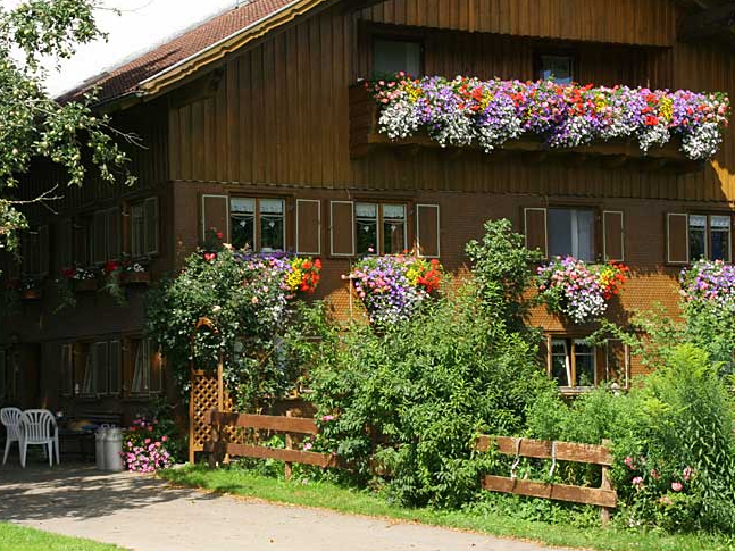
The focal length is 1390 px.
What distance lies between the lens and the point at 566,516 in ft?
50.5

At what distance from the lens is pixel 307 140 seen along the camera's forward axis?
25062 millimetres

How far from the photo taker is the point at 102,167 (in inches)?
724

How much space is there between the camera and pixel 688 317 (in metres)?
24.6

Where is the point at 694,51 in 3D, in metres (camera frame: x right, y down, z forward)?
(6.69, -4.57, 28.62)

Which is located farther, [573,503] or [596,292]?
[596,292]

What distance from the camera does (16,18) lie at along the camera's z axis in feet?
61.7

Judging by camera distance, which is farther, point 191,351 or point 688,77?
point 688,77

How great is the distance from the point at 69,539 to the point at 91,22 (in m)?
8.06

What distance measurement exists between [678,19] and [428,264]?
26.0 ft

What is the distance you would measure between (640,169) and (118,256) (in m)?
10.5

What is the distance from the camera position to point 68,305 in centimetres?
2722

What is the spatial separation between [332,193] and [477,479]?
989 centimetres

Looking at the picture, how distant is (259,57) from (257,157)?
1.80 meters

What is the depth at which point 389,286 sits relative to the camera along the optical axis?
24.6 metres

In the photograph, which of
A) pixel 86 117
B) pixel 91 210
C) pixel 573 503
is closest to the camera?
pixel 573 503

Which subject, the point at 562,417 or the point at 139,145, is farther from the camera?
the point at 139,145

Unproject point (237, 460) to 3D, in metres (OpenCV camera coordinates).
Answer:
(-2.02, 2.89, 21.76)

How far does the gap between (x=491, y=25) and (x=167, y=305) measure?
8527 mm

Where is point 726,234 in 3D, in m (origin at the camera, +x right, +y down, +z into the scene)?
(7.40, -0.84, 28.87)

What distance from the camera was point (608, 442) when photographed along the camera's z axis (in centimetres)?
1501

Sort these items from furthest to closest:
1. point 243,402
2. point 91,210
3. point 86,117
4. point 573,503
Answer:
point 91,210 → point 243,402 → point 86,117 → point 573,503

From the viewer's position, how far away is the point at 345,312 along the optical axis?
81.8ft
